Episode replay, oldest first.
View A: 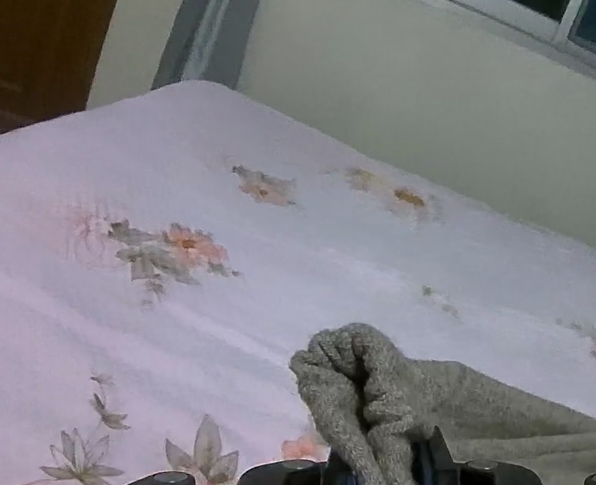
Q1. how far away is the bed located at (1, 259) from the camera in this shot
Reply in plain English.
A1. The bed located at (1, 259) has a depth from the camera of 13.4 inches.

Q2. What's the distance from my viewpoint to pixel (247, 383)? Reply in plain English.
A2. Along the camera's viewing axis, pixel (247, 383) is 12.8 inches out.

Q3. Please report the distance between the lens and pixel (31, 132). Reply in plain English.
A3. From the viewpoint of this photo, pixel (31, 132) is 21.5 inches away.

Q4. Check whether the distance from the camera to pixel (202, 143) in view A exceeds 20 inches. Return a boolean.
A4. true

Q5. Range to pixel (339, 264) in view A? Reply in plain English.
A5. The estimated depth of pixel (339, 264) in view A from the camera is 21.3 inches.

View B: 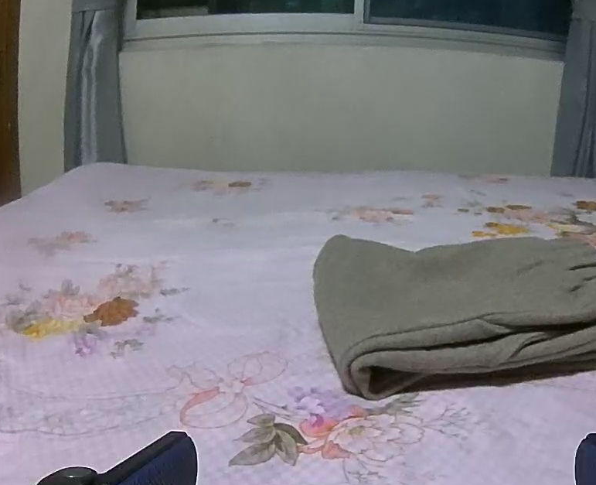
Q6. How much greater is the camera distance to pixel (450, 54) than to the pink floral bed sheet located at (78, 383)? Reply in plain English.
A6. Taking the pink floral bed sheet located at (78, 383) as the reference, pixel (450, 54) is farther away by 57.2 inches.

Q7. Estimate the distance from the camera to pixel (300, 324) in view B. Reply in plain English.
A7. Pixel (300, 324) in view B appears at a camera distance of 22.0 inches.

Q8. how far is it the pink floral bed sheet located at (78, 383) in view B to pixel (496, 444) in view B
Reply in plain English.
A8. The vector from the pink floral bed sheet located at (78, 383) in view B to pixel (496, 444) in view B has a length of 13.1 inches.

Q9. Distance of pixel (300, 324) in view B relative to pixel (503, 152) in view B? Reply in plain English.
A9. A string stretched from pixel (503, 152) in view B to pixel (300, 324) in view B would measure 64.1 inches.

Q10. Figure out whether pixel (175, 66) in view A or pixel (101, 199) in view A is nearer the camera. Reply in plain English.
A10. In the comparison between pixel (101, 199) in view A and pixel (175, 66) in view A, the closer to the camera is pixel (101, 199) in view A.

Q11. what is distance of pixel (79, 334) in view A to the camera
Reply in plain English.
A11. The scene depth at pixel (79, 334) in view A is 12.2 inches.

